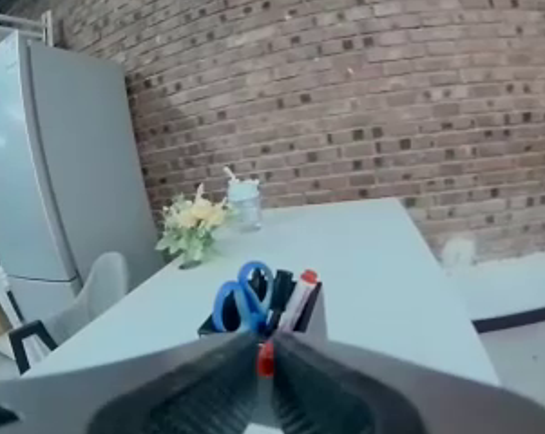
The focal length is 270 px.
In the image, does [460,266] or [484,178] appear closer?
[484,178]

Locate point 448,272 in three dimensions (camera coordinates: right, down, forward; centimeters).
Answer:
(78.5, 25.8, 110.6)

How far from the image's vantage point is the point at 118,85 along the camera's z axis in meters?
1.05

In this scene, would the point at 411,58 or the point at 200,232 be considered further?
the point at 411,58

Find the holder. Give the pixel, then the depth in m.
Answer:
[270, 308], 0.247 m

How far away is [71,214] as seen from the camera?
32.28 inches

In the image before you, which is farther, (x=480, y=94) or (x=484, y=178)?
(x=484, y=178)

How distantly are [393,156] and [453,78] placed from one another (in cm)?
39.3

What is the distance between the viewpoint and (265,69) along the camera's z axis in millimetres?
1014

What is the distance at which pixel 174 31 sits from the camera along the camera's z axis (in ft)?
3.40

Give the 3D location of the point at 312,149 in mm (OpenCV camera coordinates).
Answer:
(162, -273, 1074)

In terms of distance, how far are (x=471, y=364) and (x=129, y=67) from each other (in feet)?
5.13

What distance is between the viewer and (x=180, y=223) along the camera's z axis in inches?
23.91

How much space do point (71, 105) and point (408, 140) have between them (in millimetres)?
1285

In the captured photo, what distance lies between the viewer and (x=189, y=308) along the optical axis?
0.47 m

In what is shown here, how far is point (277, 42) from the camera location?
38.10 inches

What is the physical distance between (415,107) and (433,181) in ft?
1.00

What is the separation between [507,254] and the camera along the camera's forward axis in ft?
3.30
